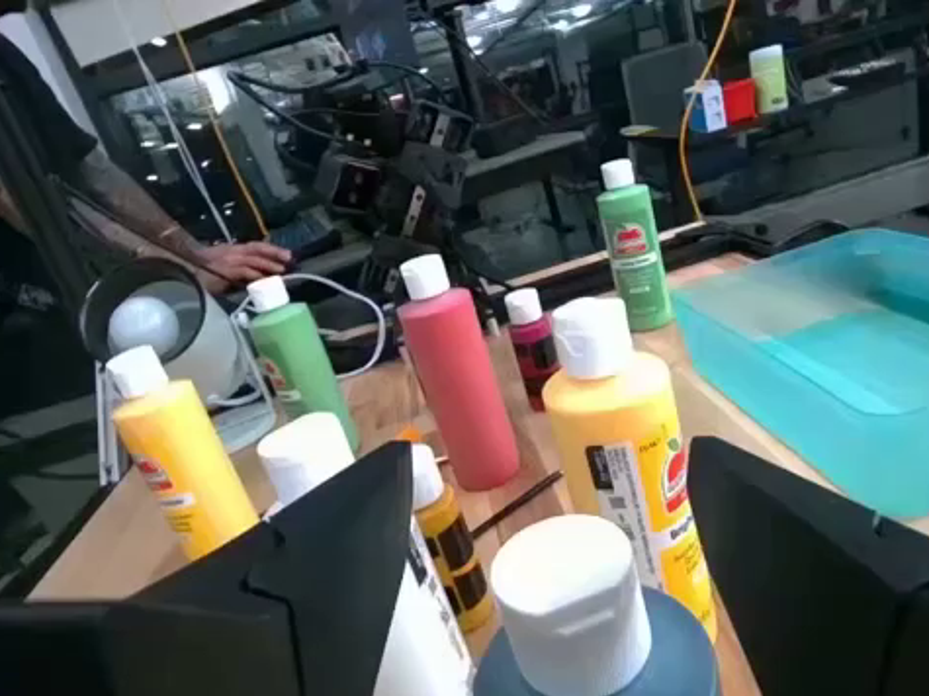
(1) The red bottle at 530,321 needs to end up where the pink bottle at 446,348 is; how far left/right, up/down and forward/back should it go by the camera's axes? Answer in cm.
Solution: left: 5.8 centimeters, then down: 2.2 centimeters, then back: 9.9 centimeters
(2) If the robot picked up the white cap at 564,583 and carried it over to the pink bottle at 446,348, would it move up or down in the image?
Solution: up
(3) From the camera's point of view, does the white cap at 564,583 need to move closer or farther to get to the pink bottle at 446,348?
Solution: farther
